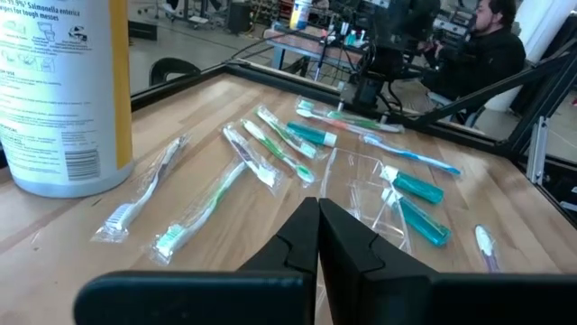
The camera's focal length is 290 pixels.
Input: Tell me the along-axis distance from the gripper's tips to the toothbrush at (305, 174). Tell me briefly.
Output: Roughly 9.9 inches ahead of the tips.
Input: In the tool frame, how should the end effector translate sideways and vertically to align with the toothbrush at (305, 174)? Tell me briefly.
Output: The gripper should go 0.3 inches right and 3.3 inches down.
